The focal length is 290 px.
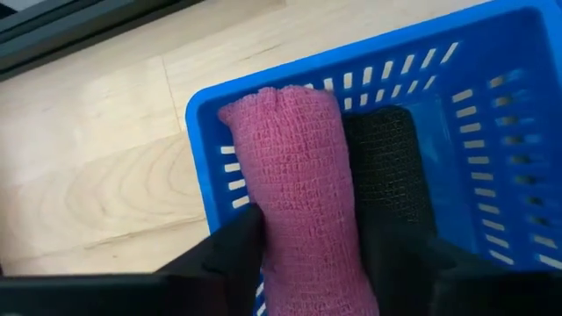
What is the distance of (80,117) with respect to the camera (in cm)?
16.1

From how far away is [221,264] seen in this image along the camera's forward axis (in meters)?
0.061

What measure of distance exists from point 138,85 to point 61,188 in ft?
0.262

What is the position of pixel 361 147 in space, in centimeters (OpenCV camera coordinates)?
(3.6, -0.6, 13.3)

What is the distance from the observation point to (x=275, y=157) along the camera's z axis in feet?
0.294

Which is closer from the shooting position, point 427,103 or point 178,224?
point 427,103

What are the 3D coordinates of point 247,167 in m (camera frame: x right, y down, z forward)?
(-0.012, 0.002, 0.097)

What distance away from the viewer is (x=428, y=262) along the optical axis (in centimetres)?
6.2

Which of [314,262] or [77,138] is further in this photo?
[77,138]

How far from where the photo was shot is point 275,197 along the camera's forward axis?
0.296ft

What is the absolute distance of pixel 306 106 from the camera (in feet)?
0.298

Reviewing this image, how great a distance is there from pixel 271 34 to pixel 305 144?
76 millimetres

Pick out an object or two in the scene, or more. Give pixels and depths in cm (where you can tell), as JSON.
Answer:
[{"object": "bright blue slotted plastic tray", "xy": [479, 104]}, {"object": "pink woven-gauze oblong roll", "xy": [302, 193], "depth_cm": 8.9}, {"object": "black mesh-textured roll", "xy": [389, 167]}]

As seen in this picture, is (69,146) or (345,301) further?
(69,146)

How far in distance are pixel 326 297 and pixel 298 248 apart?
0.70 inches

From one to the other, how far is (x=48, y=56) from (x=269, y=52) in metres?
0.132

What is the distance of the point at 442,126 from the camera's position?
134 mm

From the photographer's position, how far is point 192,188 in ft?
0.504
